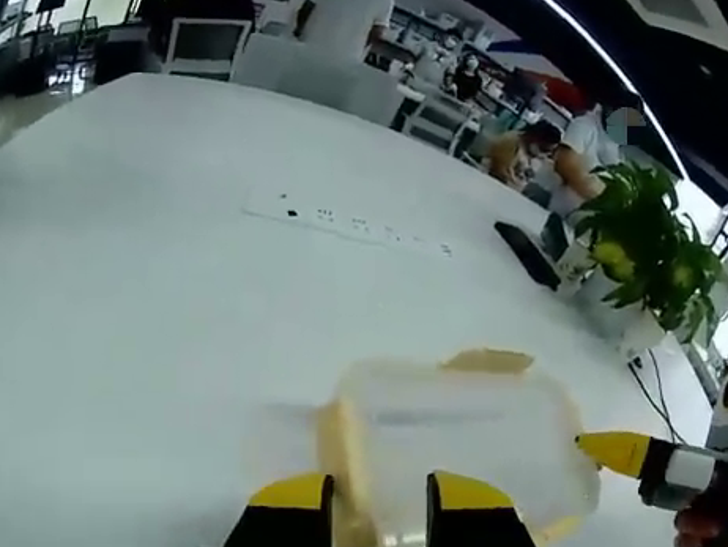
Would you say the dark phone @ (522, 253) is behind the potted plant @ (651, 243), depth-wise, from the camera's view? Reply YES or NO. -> YES
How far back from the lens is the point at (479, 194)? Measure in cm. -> around 77cm
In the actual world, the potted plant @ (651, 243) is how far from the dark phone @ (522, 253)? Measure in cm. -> around 25cm
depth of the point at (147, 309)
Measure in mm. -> around 197mm
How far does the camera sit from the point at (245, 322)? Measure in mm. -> around 226mm
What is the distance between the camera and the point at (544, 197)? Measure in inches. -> around 51in
